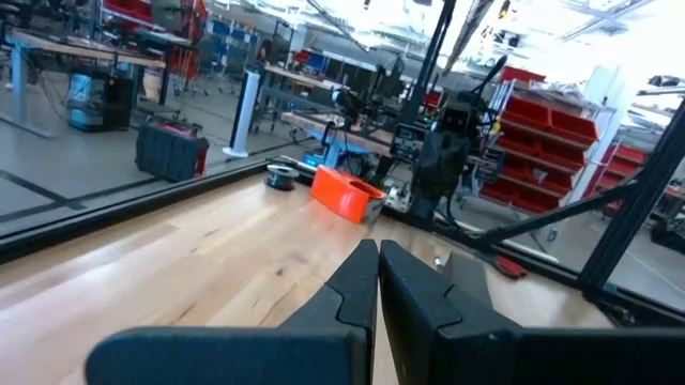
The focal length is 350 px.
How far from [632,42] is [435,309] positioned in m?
5.275

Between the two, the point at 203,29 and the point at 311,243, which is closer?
the point at 311,243

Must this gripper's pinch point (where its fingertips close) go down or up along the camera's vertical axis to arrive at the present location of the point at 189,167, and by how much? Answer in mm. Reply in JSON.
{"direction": "up", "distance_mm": 267}

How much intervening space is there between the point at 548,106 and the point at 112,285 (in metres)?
4.077

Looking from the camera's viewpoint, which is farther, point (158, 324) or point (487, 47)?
point (487, 47)

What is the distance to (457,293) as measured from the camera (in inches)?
2.75

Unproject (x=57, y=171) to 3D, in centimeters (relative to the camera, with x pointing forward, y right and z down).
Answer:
(262.4, -220.2, -18.2)

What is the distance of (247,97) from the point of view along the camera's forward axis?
3681 mm

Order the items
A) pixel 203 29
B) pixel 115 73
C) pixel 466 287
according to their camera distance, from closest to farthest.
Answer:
pixel 466 287, pixel 115 73, pixel 203 29

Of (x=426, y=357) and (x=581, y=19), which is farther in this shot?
(x=581, y=19)

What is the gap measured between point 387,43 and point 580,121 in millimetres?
2481

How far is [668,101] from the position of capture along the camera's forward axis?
3784 mm

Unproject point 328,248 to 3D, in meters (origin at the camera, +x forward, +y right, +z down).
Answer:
(0.547, -0.026, 0.084)

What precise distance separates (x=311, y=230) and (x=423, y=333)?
1.736 ft

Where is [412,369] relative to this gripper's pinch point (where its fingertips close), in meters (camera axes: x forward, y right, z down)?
(-0.036, 0.004, 0.018)

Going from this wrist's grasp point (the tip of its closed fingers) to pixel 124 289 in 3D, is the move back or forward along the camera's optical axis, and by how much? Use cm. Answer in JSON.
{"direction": "forward", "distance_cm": 23.1}

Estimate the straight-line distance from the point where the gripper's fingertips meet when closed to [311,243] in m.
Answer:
0.445

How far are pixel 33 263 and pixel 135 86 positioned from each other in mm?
4237

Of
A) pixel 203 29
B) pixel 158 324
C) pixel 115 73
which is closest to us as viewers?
pixel 158 324

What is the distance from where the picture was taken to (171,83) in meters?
4.632

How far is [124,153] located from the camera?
333.9 cm

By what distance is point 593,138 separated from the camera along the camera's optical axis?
3.379m

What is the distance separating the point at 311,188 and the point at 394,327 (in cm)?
68.2

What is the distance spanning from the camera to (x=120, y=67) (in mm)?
3801

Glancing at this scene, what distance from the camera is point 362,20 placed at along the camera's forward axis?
4.561m

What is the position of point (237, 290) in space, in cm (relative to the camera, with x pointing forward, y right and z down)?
(38.9, -12.1, 10.7)

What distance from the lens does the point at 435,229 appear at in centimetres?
75.9
